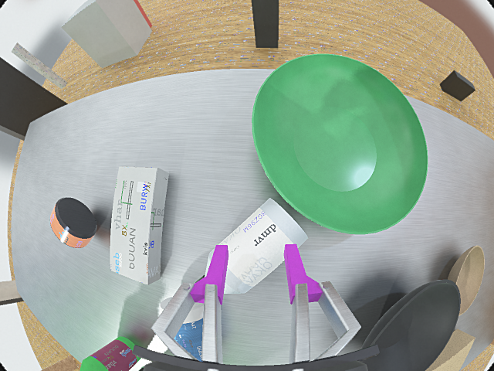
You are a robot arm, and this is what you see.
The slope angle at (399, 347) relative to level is 35°.
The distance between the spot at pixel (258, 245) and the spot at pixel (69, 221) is 276 mm.
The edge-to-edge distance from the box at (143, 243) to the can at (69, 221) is 51 mm.
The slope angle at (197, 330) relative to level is 46°.
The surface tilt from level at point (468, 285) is 49°.
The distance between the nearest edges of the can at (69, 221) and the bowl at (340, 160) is 276 mm.
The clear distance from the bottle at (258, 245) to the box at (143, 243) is 66 mm.
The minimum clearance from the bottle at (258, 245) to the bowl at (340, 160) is 7 mm.
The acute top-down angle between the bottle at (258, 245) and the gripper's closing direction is 42°.
